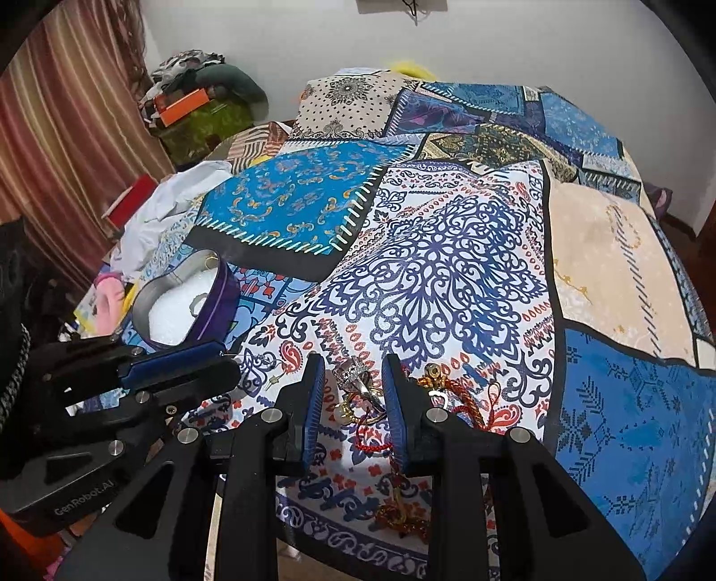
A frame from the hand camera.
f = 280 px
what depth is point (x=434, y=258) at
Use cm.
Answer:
14.3
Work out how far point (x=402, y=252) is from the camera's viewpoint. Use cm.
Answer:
15.2
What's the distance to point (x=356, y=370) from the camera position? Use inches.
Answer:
4.9
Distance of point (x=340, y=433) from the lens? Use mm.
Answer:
107
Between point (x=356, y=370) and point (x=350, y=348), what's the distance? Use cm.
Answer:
1.1
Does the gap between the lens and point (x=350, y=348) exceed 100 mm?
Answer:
yep
